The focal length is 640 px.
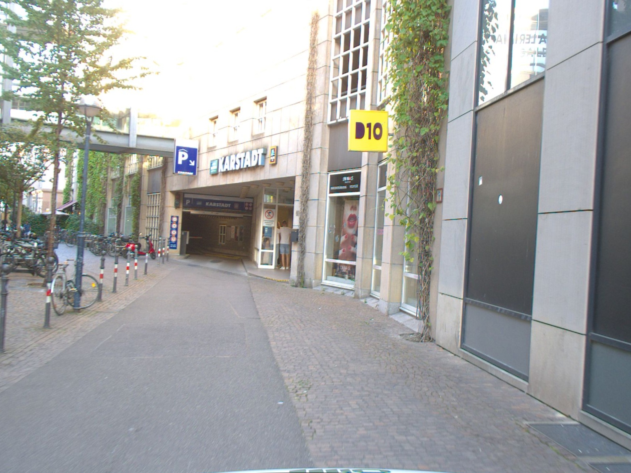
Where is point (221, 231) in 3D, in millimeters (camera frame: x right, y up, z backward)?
(-5847, 325, -39700)

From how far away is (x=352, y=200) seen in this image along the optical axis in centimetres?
1796

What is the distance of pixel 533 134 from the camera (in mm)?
6741

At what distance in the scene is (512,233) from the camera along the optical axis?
710 centimetres

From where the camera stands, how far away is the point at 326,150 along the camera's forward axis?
1867 cm

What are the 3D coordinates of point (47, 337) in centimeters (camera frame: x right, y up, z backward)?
(-383, -138, -904)

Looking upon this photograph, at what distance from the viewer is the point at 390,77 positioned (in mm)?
9826

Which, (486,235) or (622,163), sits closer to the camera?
(622,163)

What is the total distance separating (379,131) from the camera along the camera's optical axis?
13.2 meters

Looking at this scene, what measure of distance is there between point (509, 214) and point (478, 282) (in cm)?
115

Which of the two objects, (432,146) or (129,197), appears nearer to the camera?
(432,146)

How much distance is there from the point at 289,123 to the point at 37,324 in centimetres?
1198

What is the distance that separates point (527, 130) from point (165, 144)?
2427 centimetres

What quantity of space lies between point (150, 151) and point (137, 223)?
7.35 m

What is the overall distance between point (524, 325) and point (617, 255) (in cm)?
174

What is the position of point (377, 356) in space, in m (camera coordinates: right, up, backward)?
(0.78, -1.44, -8.05)

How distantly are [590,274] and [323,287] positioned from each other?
42.2 ft

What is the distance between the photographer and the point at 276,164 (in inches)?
834

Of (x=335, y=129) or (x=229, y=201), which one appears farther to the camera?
(x=229, y=201)

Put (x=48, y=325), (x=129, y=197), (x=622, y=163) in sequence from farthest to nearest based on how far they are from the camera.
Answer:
(x=129, y=197), (x=48, y=325), (x=622, y=163)

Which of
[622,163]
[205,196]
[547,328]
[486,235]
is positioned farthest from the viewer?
[205,196]

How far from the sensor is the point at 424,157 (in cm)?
996

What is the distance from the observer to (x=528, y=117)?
22.1 feet
